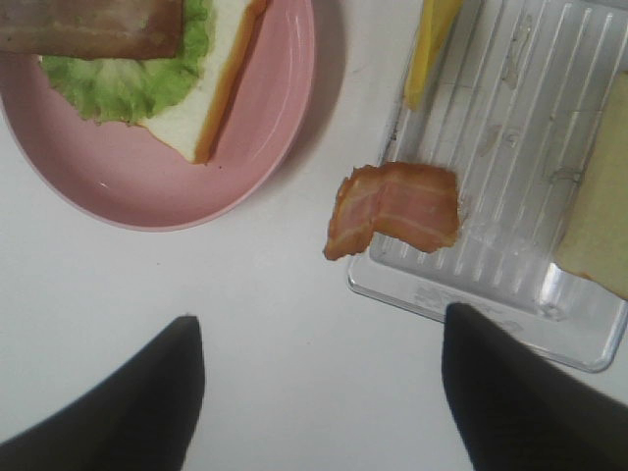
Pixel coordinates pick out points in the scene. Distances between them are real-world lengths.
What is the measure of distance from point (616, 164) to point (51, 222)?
0.349 m

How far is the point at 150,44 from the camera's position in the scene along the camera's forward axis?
0.284 meters

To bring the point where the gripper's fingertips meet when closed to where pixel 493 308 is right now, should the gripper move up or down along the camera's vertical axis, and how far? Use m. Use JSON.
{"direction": "down", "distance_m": 0.023}

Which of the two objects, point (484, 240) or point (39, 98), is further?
point (39, 98)

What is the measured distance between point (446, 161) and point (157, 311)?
21.6 centimetres

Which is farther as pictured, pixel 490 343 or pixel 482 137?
pixel 482 137

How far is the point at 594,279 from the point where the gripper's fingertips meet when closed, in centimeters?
17.3

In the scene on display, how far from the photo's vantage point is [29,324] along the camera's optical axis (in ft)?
1.192

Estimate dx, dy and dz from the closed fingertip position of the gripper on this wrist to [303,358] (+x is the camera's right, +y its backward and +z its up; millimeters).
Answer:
(-7, -202, -61)

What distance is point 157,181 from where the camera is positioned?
1.055 ft

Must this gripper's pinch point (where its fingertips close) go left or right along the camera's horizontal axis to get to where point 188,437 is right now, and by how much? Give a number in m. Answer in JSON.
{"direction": "left", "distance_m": 0.028}

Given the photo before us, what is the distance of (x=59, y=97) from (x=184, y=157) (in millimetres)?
101

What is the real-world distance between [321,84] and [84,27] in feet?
0.468

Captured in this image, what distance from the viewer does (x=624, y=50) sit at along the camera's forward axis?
264mm

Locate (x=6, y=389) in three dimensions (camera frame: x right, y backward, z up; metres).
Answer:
(-0.233, -0.375, -0.130)

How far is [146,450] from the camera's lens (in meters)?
0.084

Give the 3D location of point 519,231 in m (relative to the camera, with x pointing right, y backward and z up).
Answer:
(0.119, -0.285, -0.008)

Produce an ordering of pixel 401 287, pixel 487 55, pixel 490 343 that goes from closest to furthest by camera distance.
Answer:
pixel 490 343, pixel 487 55, pixel 401 287

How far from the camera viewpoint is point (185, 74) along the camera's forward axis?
286mm

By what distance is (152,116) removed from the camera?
0.295m

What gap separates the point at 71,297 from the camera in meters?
0.353

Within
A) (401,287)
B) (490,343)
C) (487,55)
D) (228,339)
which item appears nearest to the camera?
(490,343)

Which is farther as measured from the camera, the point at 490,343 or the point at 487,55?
the point at 487,55

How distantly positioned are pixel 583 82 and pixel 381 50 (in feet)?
0.367

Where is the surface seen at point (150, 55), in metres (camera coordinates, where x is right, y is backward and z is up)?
(-0.095, -0.287, 0.094)

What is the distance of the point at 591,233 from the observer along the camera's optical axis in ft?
0.794
